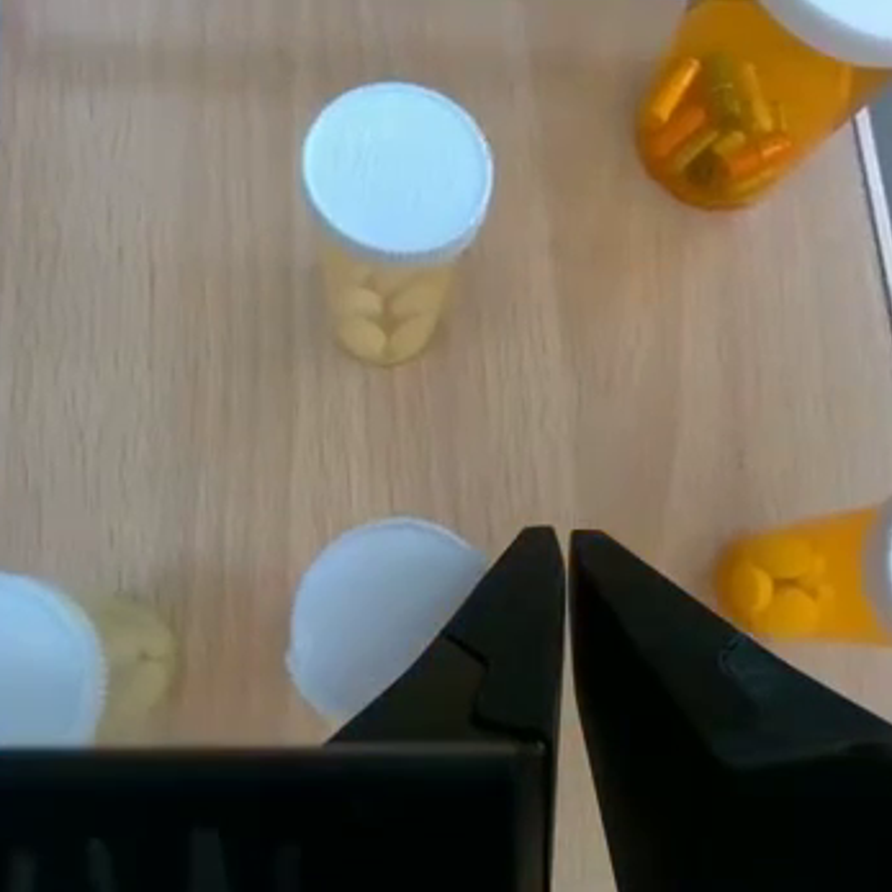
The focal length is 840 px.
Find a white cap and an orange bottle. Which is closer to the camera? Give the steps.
White cap: at (394, 152), depth ≈ 11.8 cm
Orange bottle: at (795, 42), depth ≈ 14.1 cm
Compare the depths: 11.8 < 14.1
Closer: white cap
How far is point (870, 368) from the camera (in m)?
0.195
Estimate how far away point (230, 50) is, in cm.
18.5
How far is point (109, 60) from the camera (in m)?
0.179
